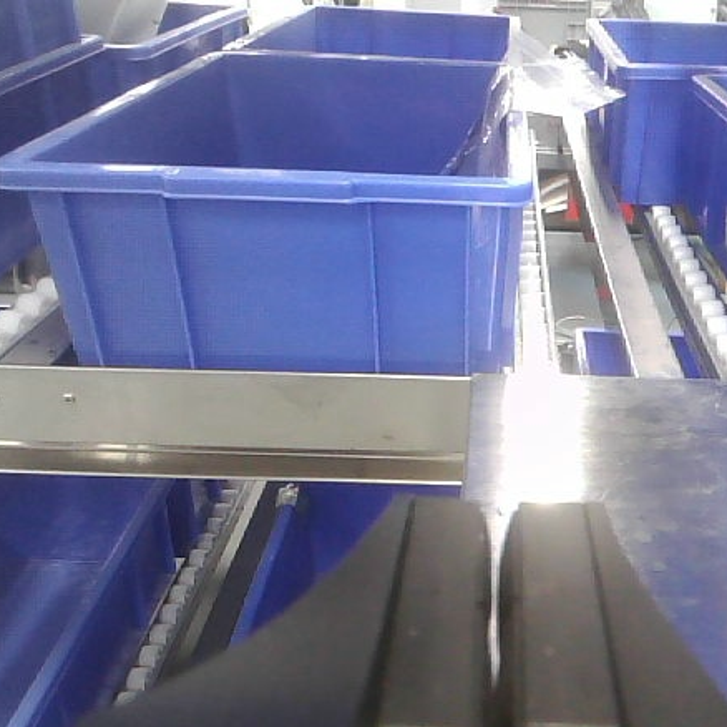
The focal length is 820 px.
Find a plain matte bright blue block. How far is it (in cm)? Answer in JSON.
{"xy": [281, 211], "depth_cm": 53.9}
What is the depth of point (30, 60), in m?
0.81
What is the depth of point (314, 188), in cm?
52.0
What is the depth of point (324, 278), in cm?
56.6
